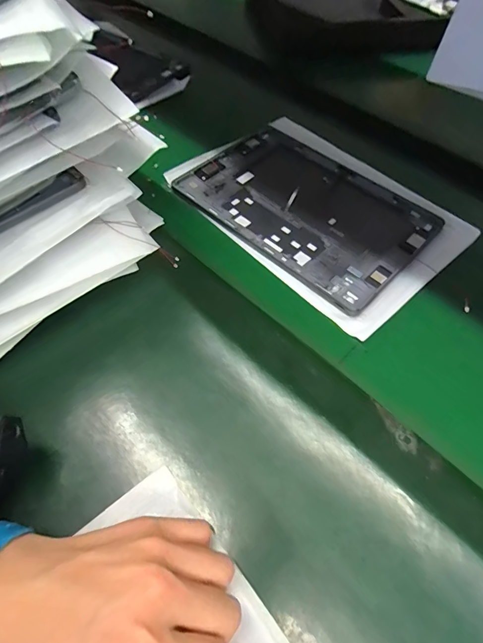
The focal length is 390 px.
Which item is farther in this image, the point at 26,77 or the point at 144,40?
the point at 144,40

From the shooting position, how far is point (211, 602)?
196mm

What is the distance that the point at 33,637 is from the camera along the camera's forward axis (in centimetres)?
17.1

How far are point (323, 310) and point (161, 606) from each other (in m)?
0.251

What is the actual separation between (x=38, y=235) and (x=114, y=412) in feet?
0.490

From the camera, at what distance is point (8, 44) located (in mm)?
202

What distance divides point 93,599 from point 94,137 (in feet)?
0.897

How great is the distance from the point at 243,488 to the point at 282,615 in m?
0.075

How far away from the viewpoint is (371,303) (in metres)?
0.354

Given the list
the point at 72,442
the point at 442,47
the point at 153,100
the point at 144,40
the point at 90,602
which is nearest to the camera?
the point at 90,602

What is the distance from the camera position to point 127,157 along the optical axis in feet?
1.049

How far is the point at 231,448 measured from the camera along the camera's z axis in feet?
0.934

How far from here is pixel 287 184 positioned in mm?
446

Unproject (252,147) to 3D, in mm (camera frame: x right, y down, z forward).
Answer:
(13, -219, 485)

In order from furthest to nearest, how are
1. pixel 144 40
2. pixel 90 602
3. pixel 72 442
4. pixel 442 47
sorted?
pixel 144 40 → pixel 442 47 → pixel 72 442 → pixel 90 602

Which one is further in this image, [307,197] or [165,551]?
[307,197]

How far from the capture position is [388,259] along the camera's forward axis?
38.1cm

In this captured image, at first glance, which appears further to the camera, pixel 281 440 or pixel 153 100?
pixel 153 100

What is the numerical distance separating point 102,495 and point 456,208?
99.1cm

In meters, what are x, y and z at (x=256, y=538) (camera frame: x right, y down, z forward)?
(0.010, 0.144, 0.257)

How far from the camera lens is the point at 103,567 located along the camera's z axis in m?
0.192

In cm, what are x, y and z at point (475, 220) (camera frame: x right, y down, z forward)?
(56.9, -24.7, 94.0)

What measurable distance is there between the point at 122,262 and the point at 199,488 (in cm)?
19.3
